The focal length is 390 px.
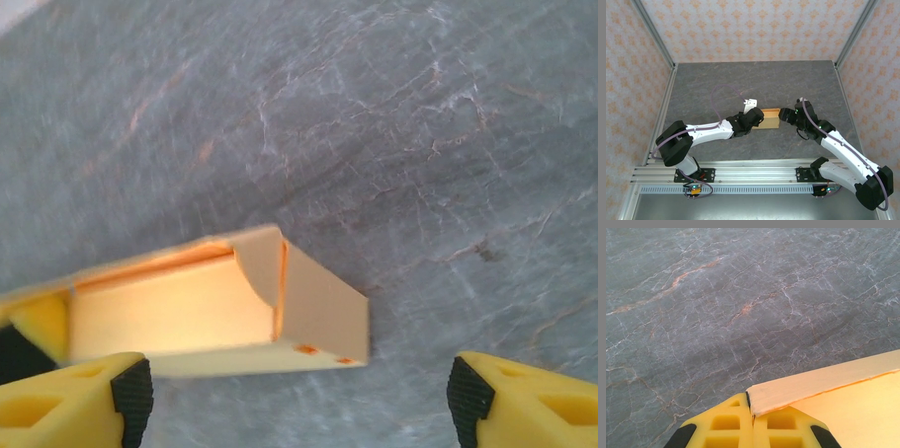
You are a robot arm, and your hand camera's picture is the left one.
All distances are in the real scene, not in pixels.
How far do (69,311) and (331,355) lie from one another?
147 millimetres

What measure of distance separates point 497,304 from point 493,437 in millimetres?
155

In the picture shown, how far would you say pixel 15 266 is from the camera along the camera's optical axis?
0.44 metres

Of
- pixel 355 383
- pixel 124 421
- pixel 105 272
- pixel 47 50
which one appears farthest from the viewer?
pixel 47 50

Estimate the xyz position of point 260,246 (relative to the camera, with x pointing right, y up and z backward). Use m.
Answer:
(-0.016, -0.009, -0.157)

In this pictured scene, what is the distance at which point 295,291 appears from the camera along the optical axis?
168 mm

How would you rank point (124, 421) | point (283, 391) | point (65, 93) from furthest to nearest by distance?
point (65, 93)
point (283, 391)
point (124, 421)

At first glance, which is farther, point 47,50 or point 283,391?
point 47,50

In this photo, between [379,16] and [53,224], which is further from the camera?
[53,224]

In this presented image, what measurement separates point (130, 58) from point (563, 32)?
0.40m

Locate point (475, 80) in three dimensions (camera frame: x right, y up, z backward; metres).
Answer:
(0.112, 0.091, -0.244)

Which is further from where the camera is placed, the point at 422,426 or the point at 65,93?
the point at 65,93

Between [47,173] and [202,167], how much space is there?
241mm

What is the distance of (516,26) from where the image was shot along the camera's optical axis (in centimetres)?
23.9

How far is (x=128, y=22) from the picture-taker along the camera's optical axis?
443 mm

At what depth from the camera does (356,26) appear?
0.967 feet

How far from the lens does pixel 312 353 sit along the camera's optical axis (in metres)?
0.19

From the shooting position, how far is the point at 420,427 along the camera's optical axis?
0.700 ft

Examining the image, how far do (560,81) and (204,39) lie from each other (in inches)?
11.96

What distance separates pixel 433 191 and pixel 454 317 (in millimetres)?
77

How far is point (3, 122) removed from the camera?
532 mm

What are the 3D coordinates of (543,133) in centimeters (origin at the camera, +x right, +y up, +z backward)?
(14.0, 5.2, -21.9)

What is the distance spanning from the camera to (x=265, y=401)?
26.0 cm
